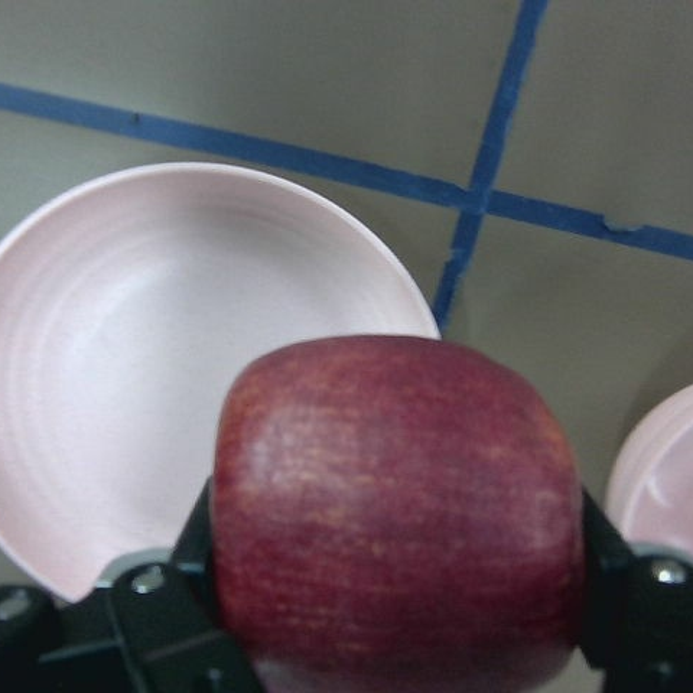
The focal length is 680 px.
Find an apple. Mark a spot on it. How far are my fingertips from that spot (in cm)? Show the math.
Where the fingertips would meet: pixel (388, 507), depth: about 15.9 cm
Apple: pixel (396, 508), depth: about 10.5 cm
Forward = object depth - fingertip depth = 10.5 - 15.9 = -5.4 cm
Right of the fingertips: about -0.3 cm
Down from the fingertips: about -1.3 cm
Distance = sqrt(forward^2 + right^2 + down^2) = sqrt((-5.4)^2 + (-0.3)^2 + (-1.3)^2) = 5.6 cm
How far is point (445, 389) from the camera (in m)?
0.118
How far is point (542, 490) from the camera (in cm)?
11.3
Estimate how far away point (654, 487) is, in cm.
30.8
